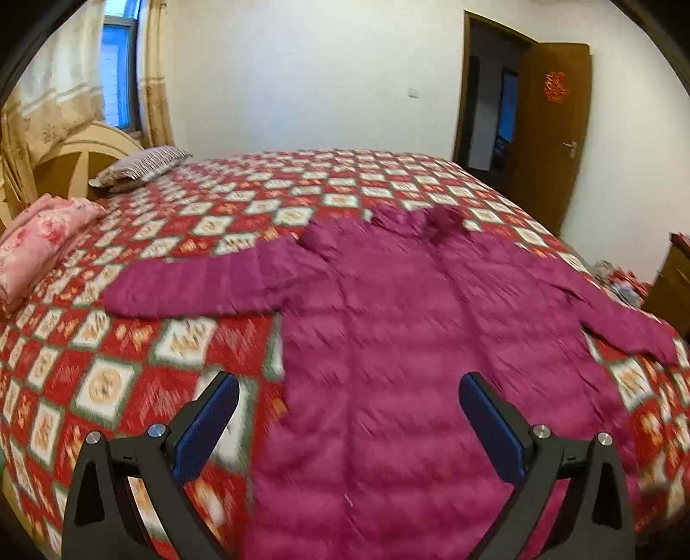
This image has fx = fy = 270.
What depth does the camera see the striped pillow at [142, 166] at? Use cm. That's 90.9cm.
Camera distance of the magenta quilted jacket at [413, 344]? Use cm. The depth is 26.8cm.
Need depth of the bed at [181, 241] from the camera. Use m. About 0.470m.
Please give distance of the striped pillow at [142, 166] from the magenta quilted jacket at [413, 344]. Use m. Best guess: 1.451m.
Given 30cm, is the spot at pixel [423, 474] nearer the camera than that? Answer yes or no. Yes
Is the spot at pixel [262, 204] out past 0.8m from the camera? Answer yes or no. No
